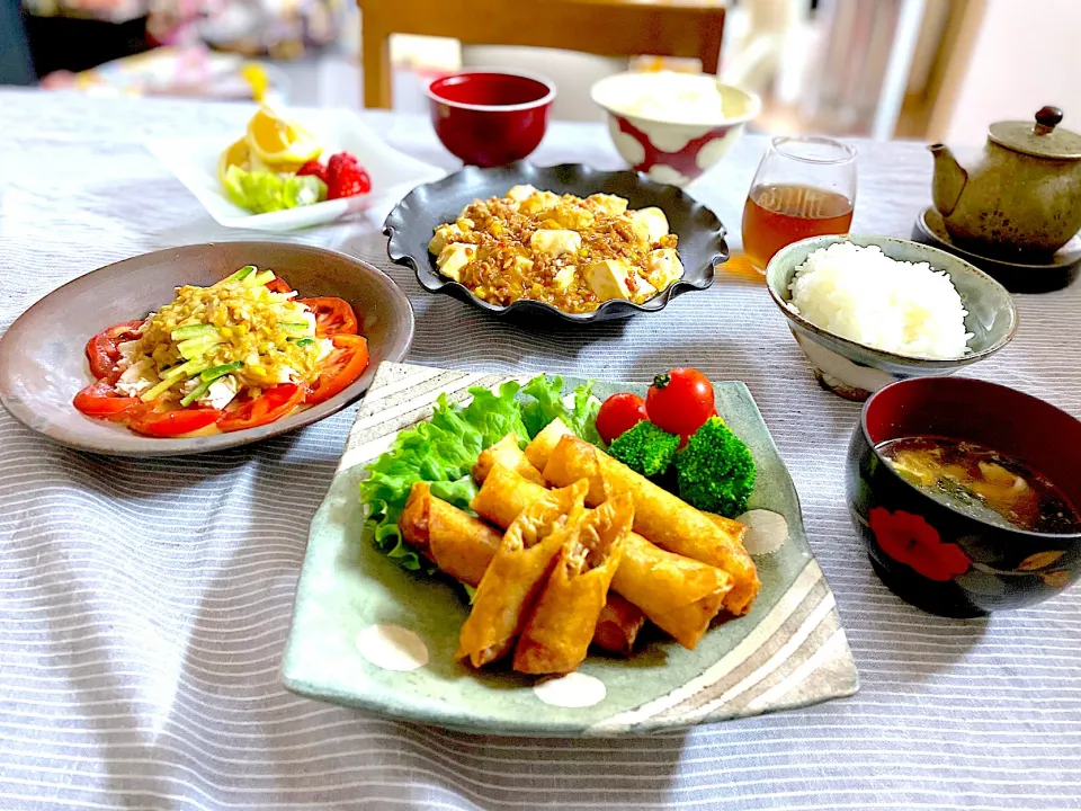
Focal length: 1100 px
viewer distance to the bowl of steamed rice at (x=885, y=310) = 22.8 inches
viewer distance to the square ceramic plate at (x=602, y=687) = 16.6 inches
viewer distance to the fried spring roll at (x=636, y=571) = 17.2 inches
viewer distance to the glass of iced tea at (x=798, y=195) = 27.3 inches
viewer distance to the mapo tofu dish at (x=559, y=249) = 25.3 inches
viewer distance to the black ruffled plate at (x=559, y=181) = 29.5 inches
